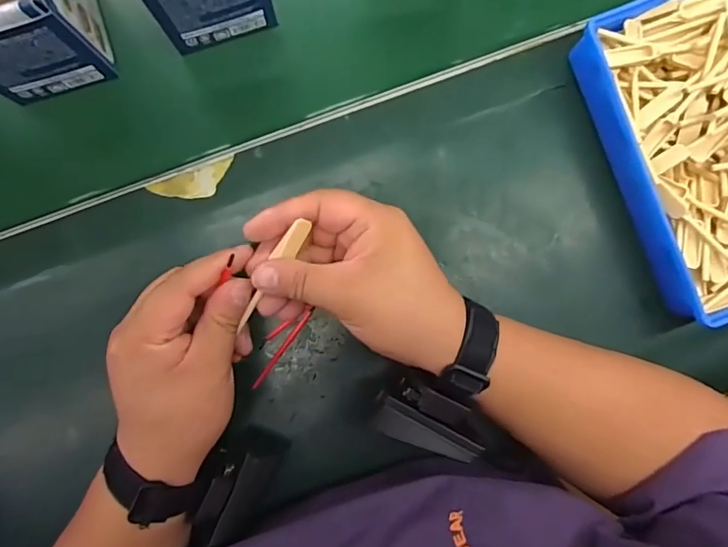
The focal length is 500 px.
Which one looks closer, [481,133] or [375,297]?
[375,297]

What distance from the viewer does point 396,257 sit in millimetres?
287

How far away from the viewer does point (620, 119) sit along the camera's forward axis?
35.8 centimetres

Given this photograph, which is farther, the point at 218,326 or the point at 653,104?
the point at 653,104

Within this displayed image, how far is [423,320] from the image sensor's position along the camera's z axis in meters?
0.289

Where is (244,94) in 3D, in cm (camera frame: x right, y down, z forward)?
(-10.5, -15.8, 43.8)

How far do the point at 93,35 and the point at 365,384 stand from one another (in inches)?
12.71

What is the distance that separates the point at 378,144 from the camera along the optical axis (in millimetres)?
387

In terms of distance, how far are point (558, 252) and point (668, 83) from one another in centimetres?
13.9

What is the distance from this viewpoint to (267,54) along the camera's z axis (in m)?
0.417

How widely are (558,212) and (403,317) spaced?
0.180 metres

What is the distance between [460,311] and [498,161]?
0.146 m

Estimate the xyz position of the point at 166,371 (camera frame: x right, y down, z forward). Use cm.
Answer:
(-11.2, 5.6, 28.1)

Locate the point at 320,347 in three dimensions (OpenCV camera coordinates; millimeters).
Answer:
(-34, 57, 386)

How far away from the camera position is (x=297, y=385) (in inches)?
14.95

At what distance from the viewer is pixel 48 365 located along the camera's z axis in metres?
0.380

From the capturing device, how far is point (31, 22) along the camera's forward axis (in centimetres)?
29.7

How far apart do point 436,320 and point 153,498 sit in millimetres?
194

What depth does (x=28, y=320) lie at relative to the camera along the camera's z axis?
0.369 meters

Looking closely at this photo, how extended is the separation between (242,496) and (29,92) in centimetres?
33.3
